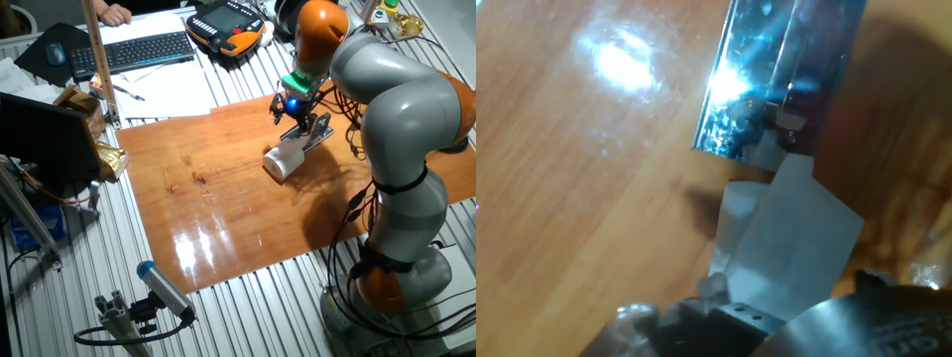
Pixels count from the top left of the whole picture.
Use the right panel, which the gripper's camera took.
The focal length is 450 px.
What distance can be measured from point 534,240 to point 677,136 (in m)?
0.149

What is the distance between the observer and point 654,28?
34.7cm

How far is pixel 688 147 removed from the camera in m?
0.367

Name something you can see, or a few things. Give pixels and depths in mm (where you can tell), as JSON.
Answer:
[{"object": "metal plate", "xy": [784, 68], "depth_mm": 355}, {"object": "white roll", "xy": [790, 238]}]

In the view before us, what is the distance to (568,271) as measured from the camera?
0.382 meters

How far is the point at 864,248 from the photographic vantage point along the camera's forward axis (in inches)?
15.64

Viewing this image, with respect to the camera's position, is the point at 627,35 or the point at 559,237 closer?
the point at 627,35

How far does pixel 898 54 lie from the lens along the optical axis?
0.365m

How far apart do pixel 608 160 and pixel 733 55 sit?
130 mm

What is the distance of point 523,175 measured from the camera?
363mm

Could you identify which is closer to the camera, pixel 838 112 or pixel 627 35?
pixel 627 35

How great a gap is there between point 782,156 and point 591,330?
22.5cm

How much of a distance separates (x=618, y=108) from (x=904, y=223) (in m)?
0.262

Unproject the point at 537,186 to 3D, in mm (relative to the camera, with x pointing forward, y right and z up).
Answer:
(365, -143, -6)

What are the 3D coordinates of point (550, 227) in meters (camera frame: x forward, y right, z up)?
(0.373, -0.136, -0.041)

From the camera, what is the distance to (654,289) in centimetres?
39.1

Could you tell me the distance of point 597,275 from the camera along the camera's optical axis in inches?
15.15
